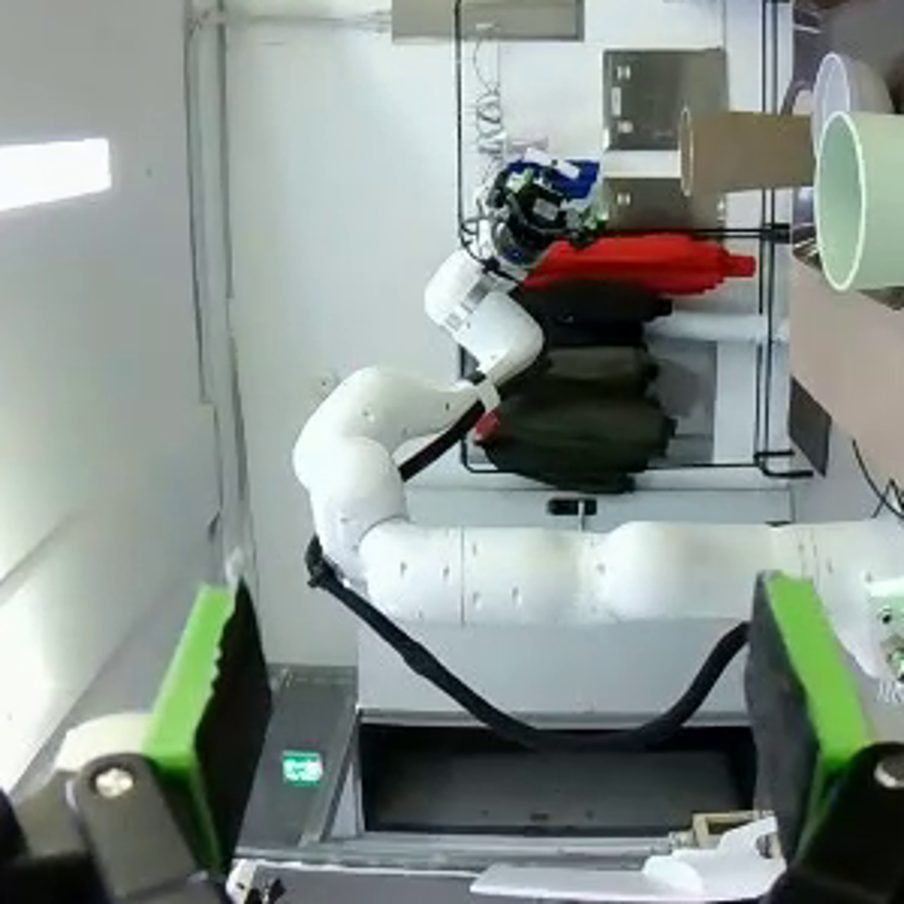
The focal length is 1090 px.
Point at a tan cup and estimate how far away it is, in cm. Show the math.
Pixel: (727, 152)
Endpoints: (745, 113), (745, 191)
Size in pixels = 191 − 113 = 78 px
True size ≈ 7.4 cm
Depth = focal length × true size ÷ size in pixels = 1090 × 7.4 ÷ 78 = 103.4 cm
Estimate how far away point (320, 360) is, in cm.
478.8
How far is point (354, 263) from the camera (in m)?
4.706
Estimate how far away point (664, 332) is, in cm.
469.8
